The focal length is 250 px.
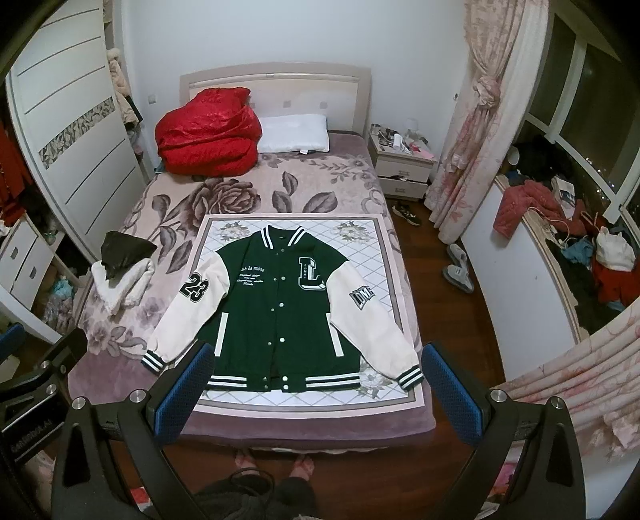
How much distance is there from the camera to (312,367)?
70.4 cm

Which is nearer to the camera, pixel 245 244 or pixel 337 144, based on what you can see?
pixel 245 244

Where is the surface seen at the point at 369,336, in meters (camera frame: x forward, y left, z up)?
(0.777, -0.166, -0.211)

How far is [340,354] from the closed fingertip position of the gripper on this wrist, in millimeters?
647

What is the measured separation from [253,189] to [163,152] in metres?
0.609

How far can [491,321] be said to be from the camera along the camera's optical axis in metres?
1.264

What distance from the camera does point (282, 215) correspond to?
43.45 inches

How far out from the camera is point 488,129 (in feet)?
3.305

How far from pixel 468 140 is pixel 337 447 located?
5.511 feet

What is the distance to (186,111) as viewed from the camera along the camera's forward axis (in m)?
1.051

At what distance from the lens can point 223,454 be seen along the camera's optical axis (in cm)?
81.7

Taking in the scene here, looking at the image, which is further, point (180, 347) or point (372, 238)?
point (372, 238)

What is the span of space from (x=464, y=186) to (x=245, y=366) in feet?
5.213

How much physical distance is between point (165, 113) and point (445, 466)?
306.5cm

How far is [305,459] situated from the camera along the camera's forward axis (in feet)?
2.756

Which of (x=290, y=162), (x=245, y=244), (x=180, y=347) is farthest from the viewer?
(x=290, y=162)

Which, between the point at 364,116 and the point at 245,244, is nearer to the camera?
the point at 245,244

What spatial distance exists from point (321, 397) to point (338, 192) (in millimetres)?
962

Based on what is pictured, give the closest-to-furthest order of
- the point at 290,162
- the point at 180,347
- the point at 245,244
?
the point at 180,347 < the point at 245,244 < the point at 290,162

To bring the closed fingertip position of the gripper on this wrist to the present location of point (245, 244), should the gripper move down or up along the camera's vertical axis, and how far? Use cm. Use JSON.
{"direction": "up", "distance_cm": 14.7}

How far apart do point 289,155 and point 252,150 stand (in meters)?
0.246

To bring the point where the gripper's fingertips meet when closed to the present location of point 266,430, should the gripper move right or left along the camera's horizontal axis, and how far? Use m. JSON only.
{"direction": "left", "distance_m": 0.152}

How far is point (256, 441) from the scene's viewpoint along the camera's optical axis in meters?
0.575

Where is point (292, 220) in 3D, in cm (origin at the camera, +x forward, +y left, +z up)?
(109.2, 12.2, 23.4)

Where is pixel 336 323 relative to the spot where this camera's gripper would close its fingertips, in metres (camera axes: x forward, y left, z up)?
(0.659, -0.055, -0.132)

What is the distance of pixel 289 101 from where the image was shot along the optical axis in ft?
4.712

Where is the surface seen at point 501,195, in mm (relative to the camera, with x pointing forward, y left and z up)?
(1159, -1124, 473)
